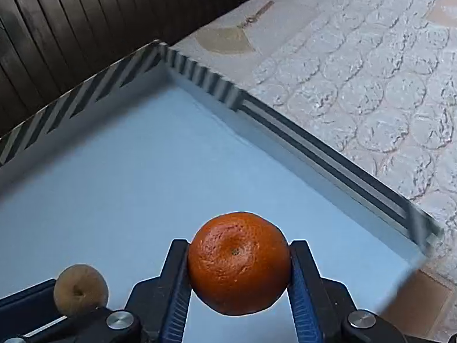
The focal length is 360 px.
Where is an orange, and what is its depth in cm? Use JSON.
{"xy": [237, 255], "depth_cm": 10.3}
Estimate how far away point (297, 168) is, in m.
0.191
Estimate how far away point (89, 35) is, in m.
0.368
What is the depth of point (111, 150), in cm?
23.3
